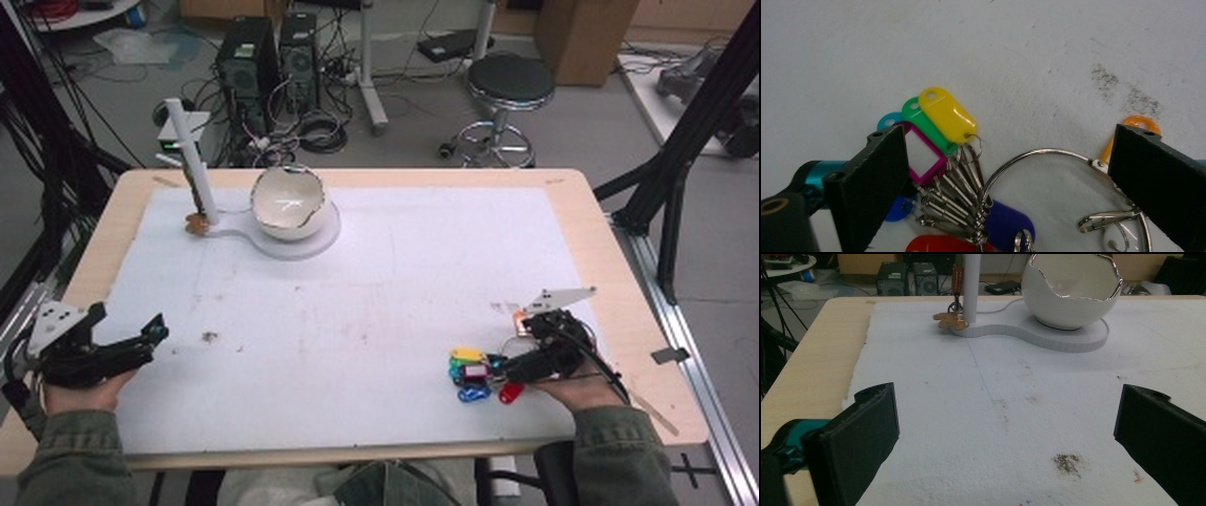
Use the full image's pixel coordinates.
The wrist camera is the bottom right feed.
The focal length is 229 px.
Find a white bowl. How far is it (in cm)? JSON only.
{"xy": [1070, 290], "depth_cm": 37.5}
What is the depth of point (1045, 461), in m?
0.184
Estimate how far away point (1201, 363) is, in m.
0.326
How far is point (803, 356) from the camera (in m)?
0.289
